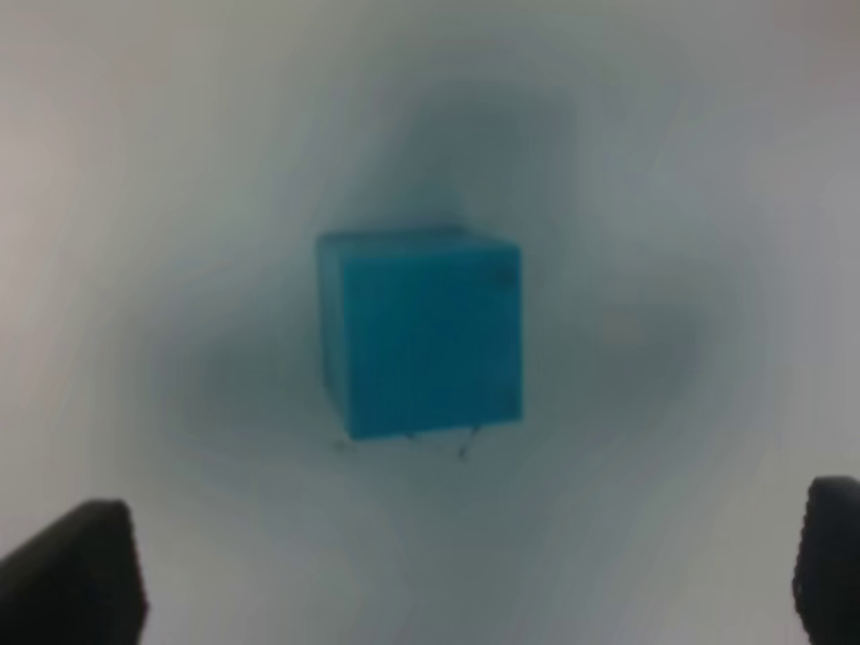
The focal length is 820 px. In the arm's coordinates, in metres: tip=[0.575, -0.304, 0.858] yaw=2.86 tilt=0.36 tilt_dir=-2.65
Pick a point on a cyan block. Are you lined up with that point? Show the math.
Cyan block: at (419, 332)
Where the gripper would land: (368, 429)
Offset right in the picture ≈ 0.010 m
Offset up in the picture ≈ 0.020 m
Picture right, in the arm's axes = (cos(yaw), sin(yaw)) = (cos(2.86), sin(2.86)) = (-0.961, 0.278)
Picture up, in the arm's axes = (-sin(yaw), cos(yaw)) = (-0.278, -0.961)
Move = offset right × picture right + offset up × picture up = 0.010 × (-0.961, 0.278) + 0.020 × (-0.278, -0.961) = (-0.015, -0.016) m
Goal = tip + move = (0.575, -0.304) + (-0.015, -0.016) = (0.560, -0.320) m
Distance to move = √((-0.015)² + (-0.016)²) = 0.022 m
Lined up (within 0.02 m)? 0.022 ≥ 0.02, so no
